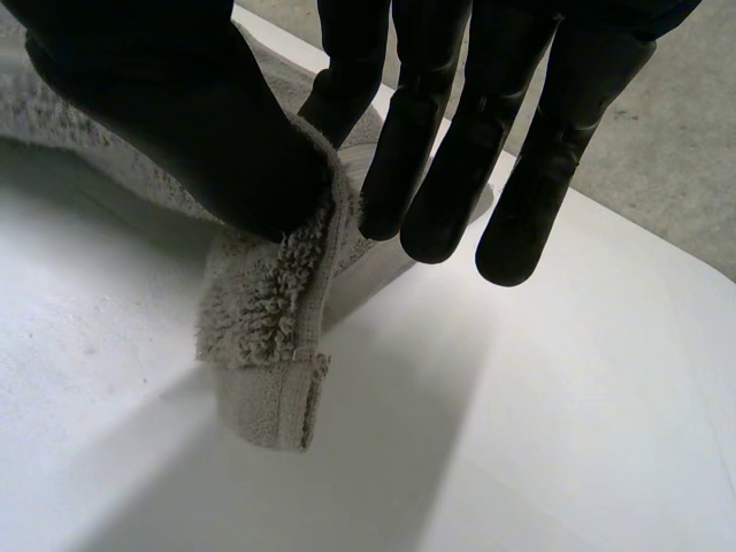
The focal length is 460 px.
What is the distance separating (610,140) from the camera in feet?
1.89

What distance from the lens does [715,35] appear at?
499 mm

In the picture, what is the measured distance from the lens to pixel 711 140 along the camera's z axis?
1.752 ft

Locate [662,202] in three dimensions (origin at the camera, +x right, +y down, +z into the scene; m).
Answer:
(0.384, -0.089, 0.577)

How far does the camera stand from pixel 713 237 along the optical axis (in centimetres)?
56.8

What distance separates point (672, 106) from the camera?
0.54 metres

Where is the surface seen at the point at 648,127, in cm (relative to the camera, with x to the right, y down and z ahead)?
(35.1, -18.0, 55.5)

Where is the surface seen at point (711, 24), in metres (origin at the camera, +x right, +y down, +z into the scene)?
(0.384, -0.274, 0.497)

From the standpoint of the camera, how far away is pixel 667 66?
0.53 meters

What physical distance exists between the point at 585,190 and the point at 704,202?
0.447ft

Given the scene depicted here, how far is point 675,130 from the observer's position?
1.788 feet

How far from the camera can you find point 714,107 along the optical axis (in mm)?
522

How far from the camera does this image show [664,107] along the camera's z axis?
0.54 m
